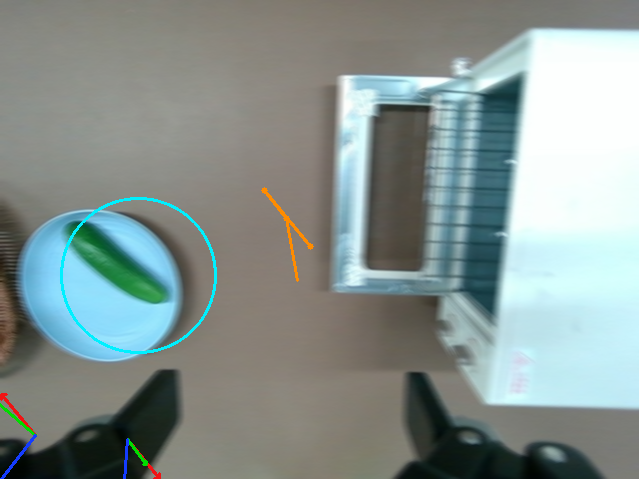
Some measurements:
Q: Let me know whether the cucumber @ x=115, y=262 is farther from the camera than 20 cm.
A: yes
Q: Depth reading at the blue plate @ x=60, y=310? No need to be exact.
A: 58 cm
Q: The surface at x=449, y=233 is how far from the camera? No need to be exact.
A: 52 cm
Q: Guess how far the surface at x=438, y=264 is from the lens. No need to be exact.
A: 53 cm
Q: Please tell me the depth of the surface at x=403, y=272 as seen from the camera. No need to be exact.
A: 55 cm
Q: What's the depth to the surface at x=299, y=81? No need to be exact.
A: 53 cm
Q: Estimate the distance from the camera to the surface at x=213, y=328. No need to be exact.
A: 59 cm
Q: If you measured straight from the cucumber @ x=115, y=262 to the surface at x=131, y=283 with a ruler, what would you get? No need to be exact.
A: 4 cm
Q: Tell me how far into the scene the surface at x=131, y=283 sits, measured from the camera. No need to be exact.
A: 54 cm
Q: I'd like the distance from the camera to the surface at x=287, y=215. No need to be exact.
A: 56 cm
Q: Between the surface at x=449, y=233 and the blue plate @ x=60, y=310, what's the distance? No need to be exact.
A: 58 cm
